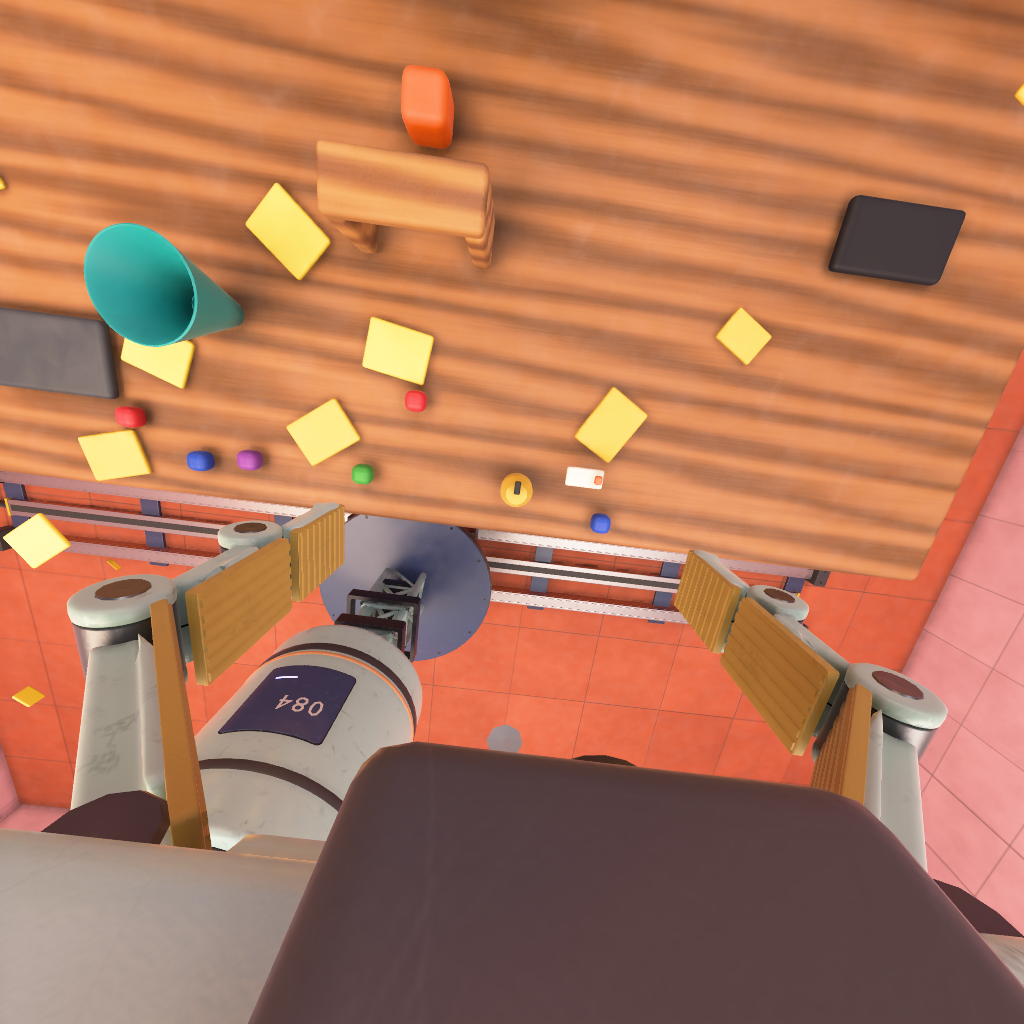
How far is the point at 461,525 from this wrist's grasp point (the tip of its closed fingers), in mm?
402

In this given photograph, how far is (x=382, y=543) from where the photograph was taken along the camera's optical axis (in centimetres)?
107.6

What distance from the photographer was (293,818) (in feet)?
1.31

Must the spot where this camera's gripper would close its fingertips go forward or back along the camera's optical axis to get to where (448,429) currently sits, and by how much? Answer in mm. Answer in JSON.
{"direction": "forward", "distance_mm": 350}

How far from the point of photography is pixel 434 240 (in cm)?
48.7

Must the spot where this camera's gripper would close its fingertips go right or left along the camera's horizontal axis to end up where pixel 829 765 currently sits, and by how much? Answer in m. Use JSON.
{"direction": "right", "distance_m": 0.074}

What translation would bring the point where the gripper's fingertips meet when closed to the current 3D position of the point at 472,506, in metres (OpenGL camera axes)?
(-0.061, 0.031, -0.382)

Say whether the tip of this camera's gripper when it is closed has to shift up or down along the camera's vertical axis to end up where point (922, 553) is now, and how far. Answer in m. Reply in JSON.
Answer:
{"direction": "down", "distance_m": 0.041}

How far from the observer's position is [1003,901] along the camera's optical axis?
1.14 metres

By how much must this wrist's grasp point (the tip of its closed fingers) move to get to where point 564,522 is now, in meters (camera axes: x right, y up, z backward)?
(0.078, 0.007, -0.388)

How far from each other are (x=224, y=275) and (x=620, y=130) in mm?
516

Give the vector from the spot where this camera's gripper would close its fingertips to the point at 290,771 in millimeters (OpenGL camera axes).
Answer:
(-247, -265, -228)

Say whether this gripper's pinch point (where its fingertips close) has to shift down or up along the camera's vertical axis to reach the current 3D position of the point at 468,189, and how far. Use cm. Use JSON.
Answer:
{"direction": "up", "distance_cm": 33.1}

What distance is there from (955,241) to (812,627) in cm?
133.8

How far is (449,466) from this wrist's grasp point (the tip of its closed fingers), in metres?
0.39

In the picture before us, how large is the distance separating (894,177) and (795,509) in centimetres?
41.3

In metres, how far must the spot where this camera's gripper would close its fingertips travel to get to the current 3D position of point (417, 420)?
0.40

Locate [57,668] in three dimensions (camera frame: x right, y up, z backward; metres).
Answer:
(-1.765, -0.608, -1.517)

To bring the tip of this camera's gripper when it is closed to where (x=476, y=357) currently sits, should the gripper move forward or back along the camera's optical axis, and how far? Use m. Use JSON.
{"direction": "forward", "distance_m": 0.322}

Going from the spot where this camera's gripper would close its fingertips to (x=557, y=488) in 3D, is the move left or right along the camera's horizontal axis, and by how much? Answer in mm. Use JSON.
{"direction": "right", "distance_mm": 66}
